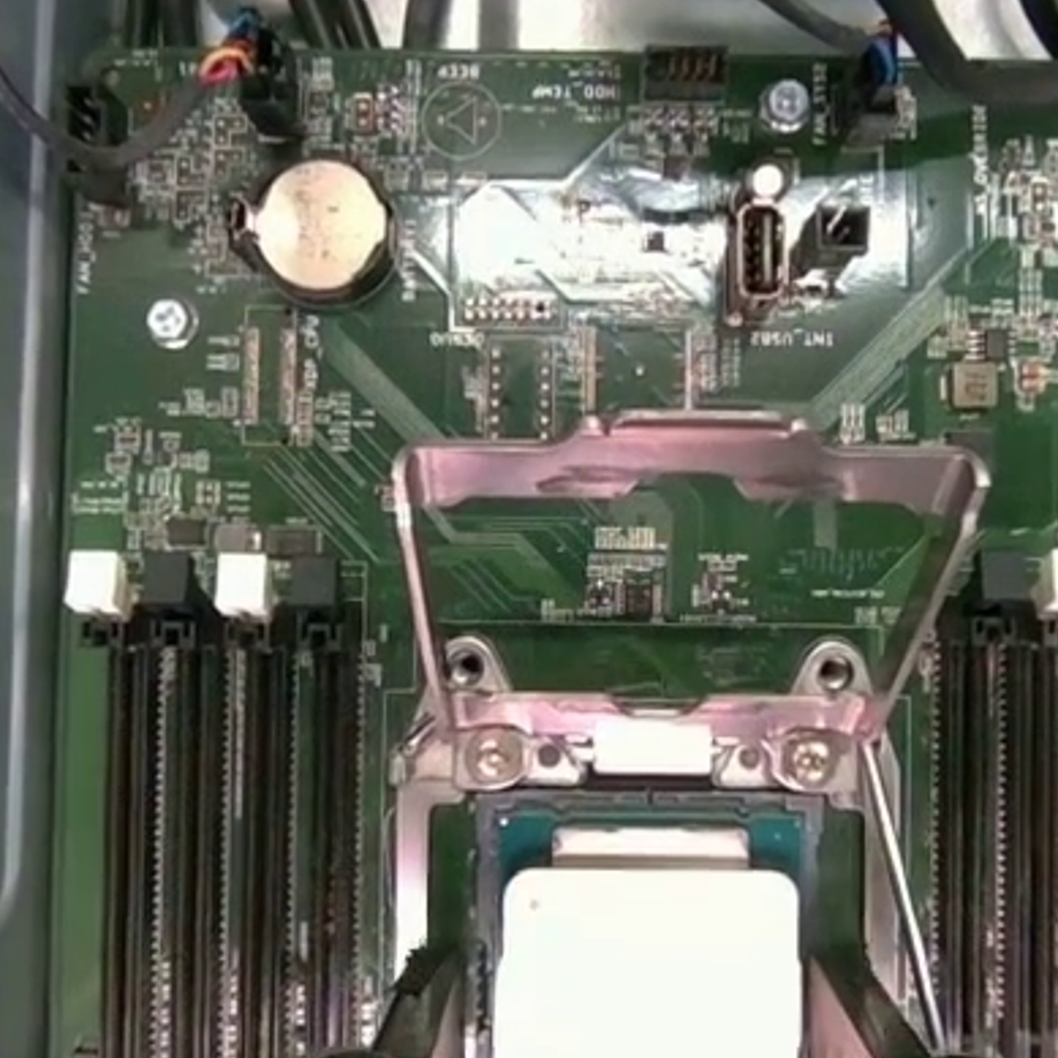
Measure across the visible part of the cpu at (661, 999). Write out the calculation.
Real size: about 4.4 cm
Edge pixels: (493, 999), (803, 999)
Size in pixels = 803 - 493 = 310 px
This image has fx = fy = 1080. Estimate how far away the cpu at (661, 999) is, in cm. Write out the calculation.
Depth = focal length * real size / size in pixels = 1080 * 4.4 / 310 = 15.3 cm
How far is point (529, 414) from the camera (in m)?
0.167
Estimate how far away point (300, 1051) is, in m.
0.161
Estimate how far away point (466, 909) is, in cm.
16.2
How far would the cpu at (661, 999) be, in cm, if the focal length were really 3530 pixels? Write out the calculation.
Depth = focal length * real size / size in pixels = 3530 * 4.4 / 310 = 50.1 cm
